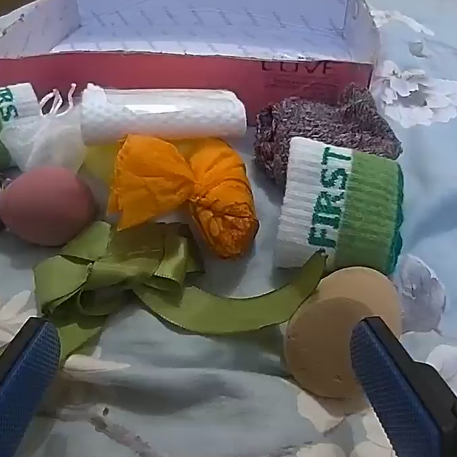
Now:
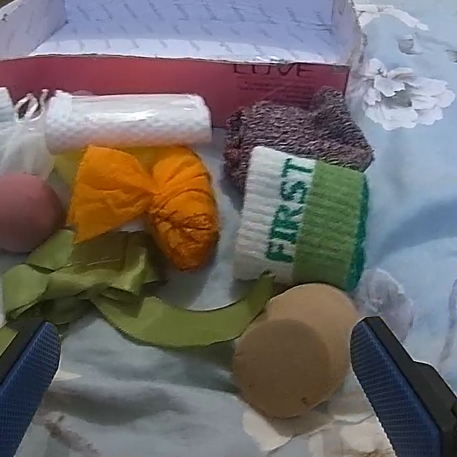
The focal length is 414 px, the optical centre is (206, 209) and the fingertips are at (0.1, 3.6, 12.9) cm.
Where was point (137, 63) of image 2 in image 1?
[167, 60]
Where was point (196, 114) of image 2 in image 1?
[232, 106]
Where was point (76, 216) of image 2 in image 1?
[119, 204]
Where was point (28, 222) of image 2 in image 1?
[60, 214]
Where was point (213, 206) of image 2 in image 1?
[250, 196]
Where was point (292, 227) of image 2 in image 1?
[334, 212]
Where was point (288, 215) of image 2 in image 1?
[330, 201]
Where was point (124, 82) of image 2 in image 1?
[153, 78]
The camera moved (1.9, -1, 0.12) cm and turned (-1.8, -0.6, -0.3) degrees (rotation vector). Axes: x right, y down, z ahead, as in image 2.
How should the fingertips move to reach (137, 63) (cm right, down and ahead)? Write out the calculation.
Same point in image 1: (167, 60)
Lens distortion: small
Without the rotation = (167, 60) rotated by (1.8, 0.6, 0.3) degrees = (172, 45)
Disparity in x = 172 − 137 = 35 px
Pixels from centre = 172 − 206 = -34 px
Depth = (focal length × move right − pixels from centre × move ahead) ÷ disparity = (414 × 1.9 − (-34) × 0.12) ÷ 35 = (786.6 − (-4.08)) ÷ 35 = 790.68 ÷ 35 = 22.6 cm
Right of the camera ≈ -3.9 cm
Down from the camera ≈ -8.4 cm
Offset = (right, down, depth) − fingertips = (-3.9, -8.4, 22.6) − (0.1, 3.6, 12.9) = (-4.0, -12.0, 9.7) cm
Between the fingers? no
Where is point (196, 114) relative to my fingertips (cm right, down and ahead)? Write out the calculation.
Same point in image 1: (232, 106)
Lens distortion: small
Without the rotation = (232, 106) rotated by (1.8, 0.6, 0.3) degrees = (237, 92)
Disparity in x = 237 − 196 = 41 px
Pixels from centre = 237 − 206 = 31 px
Depth = (focal length × move right − pixels from centre × move ahead) ÷ disparity = (414 × 1.9 − 31 × 0.12) ÷ 41 = (786.6 − 3.72) ÷ 41 = 782.88 ÷ 41 = 19.1 cm
Right of the camera = (x − centre x) × depth ÷ focal length = (196 − 206) × 19.1 ÷ 414 = -0.5 cm
Down from the camera = (y − centre y) × depth ÷ focal length = (114 − 209) × 19.1 ÷ 414 = -4.4 cm
Offset = (right, down, depth) − fingertips = (-0.5, -4.4, 19.1) − (0.1, 3.6, 12.9) = (-0.6, -8.0, 6.2) cm
Between the fingers? no
